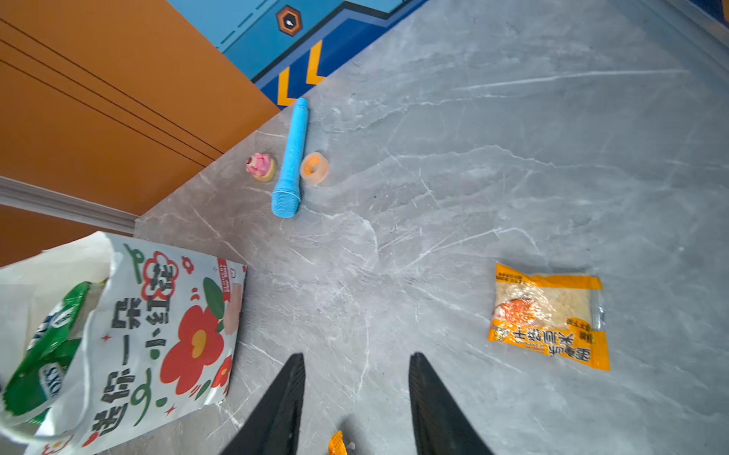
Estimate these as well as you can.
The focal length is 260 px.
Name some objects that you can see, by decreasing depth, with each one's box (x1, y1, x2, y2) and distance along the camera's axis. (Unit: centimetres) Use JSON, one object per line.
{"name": "orange cabinet", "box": [0, 0, 279, 215], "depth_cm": 51.3}
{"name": "pink cupcake toy", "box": [246, 153, 276, 182], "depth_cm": 50.8}
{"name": "orange tape roll", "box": [300, 152, 329, 184], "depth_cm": 46.7}
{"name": "blue toy microphone", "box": [272, 98, 308, 218], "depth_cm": 43.3}
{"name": "white floral paper bag", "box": [0, 232, 246, 455], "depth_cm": 27.4}
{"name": "small orange packet", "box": [488, 264, 610, 371], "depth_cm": 23.2}

